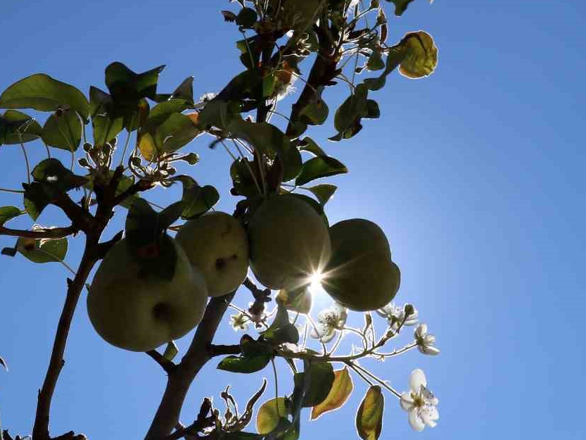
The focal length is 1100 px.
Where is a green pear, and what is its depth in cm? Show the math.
Position in the image: (144, 300)
Opposite edges: (86, 299), (206, 300)
Size in pixels = √((206 − 86)² + (300 − 299)²) = 120 px
True size ≈ 7.0 cm
Distance from the camera = focal length × true size ÷ size in pixels = 1100 × 7.0 ÷ 120 = 64.2 cm
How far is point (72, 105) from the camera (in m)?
0.689
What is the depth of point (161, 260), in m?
0.609
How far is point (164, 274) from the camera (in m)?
0.608
